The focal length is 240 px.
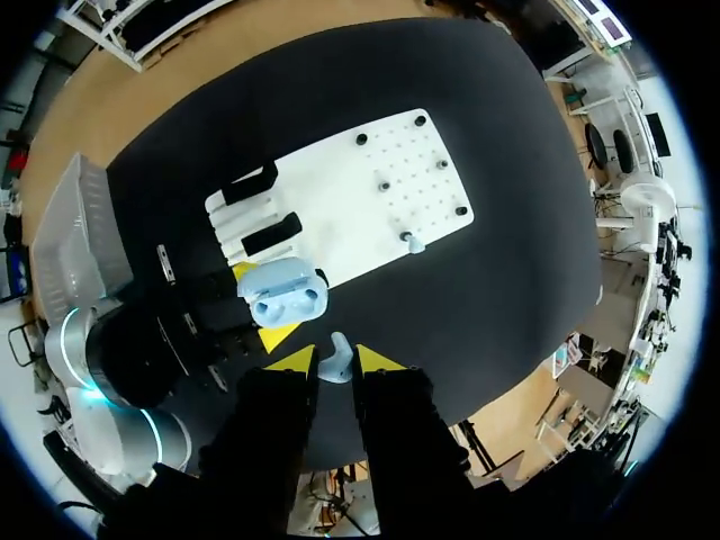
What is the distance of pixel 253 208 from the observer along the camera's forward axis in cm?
25.0

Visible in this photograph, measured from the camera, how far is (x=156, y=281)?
10.13 inches

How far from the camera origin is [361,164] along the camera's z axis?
0.827 feet

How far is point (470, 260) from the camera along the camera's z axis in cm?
28.2

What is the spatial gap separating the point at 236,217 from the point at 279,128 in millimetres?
118

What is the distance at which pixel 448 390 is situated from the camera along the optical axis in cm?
31.0

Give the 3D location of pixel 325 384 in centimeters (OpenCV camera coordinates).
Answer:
(-2.7, 16.4, 29.2)

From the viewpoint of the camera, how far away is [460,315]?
29.1 cm

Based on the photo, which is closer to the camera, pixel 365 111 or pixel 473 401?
pixel 365 111

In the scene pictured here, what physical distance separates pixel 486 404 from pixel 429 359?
0.636ft

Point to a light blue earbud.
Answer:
(336, 359)

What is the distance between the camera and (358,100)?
0.807 ft

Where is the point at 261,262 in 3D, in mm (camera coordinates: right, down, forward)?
(-95, 0, 259)

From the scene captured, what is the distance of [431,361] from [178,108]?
52.1cm

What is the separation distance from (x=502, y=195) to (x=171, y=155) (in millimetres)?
463

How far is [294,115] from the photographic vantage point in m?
0.244

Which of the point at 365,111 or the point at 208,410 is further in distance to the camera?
the point at 208,410
